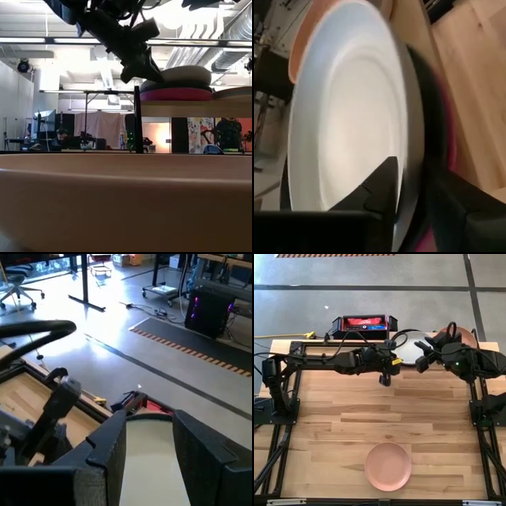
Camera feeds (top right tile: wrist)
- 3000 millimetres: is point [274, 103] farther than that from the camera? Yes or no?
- Yes.
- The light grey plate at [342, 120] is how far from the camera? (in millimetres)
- Approximately 205 millimetres.
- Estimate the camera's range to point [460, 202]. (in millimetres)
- Approximately 63 millimetres.
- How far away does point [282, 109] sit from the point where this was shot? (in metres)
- Approximately 3.725 metres.
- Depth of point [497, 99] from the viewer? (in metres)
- Approximately 0.288 metres.
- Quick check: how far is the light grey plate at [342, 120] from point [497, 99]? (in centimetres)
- Approximately 20.6 centimetres.
